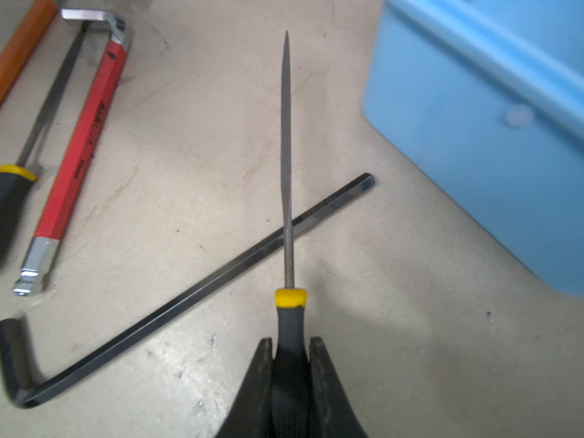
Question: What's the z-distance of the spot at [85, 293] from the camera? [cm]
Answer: roughly 13.0 centimetres

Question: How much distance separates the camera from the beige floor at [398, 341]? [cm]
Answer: roughly 11.4 centimetres

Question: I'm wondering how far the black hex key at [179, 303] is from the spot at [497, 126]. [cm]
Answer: roughly 14.3 centimetres

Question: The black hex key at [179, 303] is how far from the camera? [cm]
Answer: roughly 11.8 centimetres

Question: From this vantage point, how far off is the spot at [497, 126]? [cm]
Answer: roughly 8.1 centimetres

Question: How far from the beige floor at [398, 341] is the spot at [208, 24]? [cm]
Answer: roughly 22.1 centimetres

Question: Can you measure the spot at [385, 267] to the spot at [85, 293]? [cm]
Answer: roughly 15.6 centimetres

